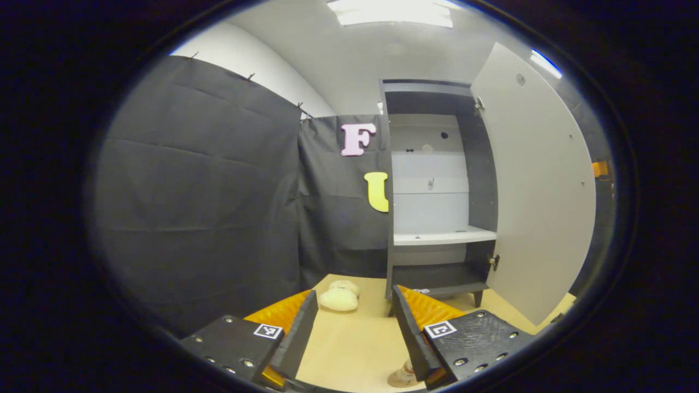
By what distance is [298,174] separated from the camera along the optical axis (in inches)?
55.18

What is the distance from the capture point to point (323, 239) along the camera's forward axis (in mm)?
1298

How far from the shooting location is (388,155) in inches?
20.45

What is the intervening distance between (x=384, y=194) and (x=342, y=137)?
69.8 cm

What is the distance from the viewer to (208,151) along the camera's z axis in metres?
0.66

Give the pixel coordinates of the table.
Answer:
[349,349]

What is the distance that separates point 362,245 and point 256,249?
28.98 inches

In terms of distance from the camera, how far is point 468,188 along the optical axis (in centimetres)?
71.6

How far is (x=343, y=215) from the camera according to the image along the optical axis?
1.29 m

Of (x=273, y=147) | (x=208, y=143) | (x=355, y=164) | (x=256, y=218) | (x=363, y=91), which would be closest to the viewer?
(x=208, y=143)

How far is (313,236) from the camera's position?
1.31 meters

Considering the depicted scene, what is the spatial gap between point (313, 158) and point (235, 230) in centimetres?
89.8

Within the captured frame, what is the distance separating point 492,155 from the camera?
446 mm

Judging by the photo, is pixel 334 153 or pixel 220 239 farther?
pixel 334 153

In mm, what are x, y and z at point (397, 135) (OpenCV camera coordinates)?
(249, -370, 824)

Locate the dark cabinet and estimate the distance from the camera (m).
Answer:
[436, 185], 0.763 m

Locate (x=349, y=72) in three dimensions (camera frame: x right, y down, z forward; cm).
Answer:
(0.4, -217.6, 200.5)

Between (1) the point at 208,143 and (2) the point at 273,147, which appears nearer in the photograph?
(1) the point at 208,143
